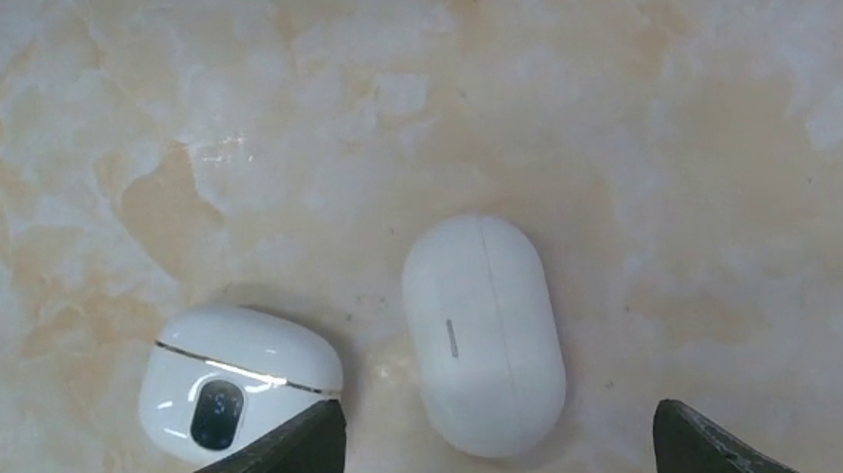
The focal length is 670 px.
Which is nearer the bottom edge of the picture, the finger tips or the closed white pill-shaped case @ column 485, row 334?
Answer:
the finger tips
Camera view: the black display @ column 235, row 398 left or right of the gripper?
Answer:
left
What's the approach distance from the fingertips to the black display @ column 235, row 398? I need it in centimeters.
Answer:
1.8 cm
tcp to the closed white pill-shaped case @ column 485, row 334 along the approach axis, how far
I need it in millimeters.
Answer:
30 mm
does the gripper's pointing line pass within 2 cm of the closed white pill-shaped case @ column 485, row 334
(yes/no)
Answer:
yes
